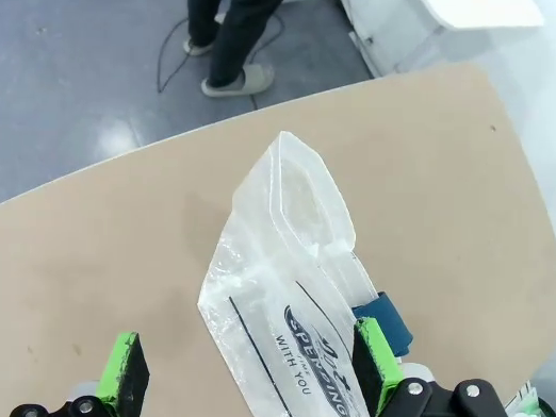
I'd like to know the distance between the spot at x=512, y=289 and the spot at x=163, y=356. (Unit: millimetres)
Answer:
559 mm
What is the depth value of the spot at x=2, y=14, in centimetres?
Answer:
Estimated at 127.8 cm.
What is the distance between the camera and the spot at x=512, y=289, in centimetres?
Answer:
Around 56.7 cm.
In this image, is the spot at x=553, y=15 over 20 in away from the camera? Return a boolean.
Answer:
true
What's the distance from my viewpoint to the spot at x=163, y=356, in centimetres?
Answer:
The depth is 38.9 cm.
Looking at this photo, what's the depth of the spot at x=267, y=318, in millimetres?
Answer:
433 mm, roughly.
